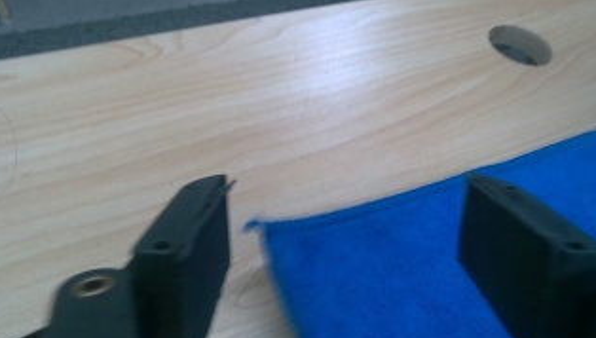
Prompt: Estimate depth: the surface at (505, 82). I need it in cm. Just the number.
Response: 28.1

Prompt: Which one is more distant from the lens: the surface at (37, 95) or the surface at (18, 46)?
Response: surface at (18, 46)

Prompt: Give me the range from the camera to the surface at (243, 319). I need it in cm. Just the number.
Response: 16.6

